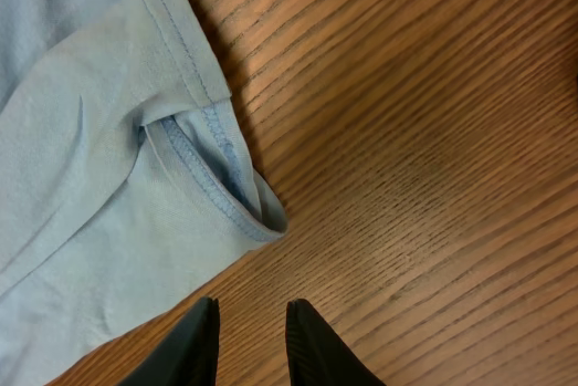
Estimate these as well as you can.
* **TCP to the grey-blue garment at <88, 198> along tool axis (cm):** 10.1
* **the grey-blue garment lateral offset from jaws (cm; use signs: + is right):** -8.9
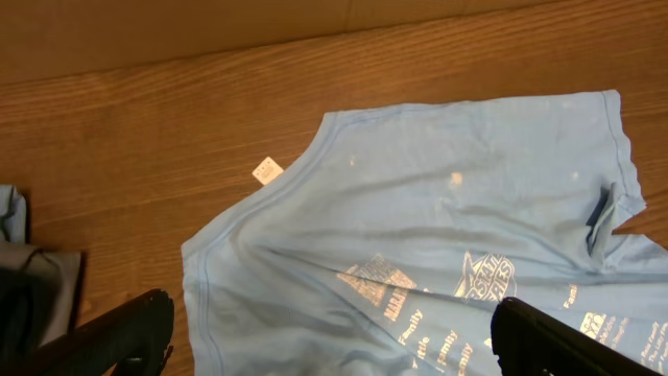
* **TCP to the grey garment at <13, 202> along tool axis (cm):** 22.4
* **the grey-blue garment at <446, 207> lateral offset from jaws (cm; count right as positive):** +12.0
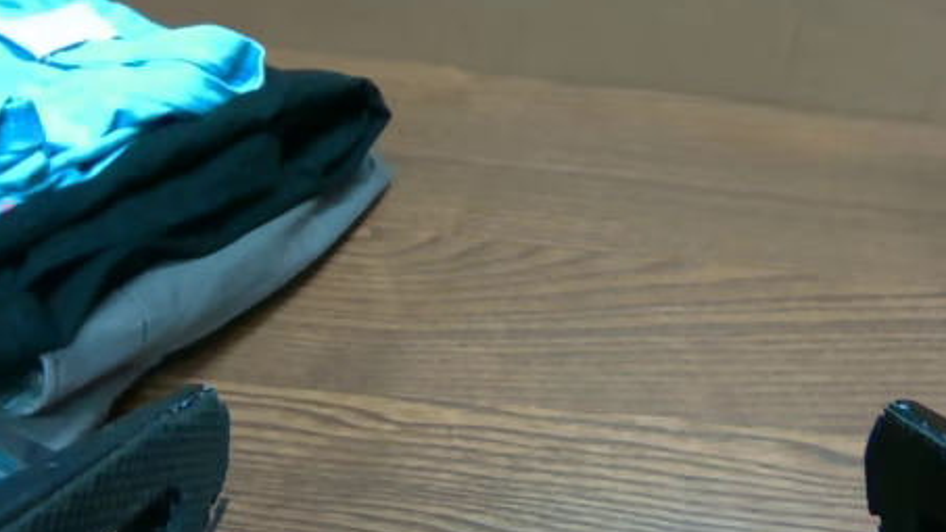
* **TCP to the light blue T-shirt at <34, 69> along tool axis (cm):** 21.8
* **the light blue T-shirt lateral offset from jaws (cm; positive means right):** -22.9
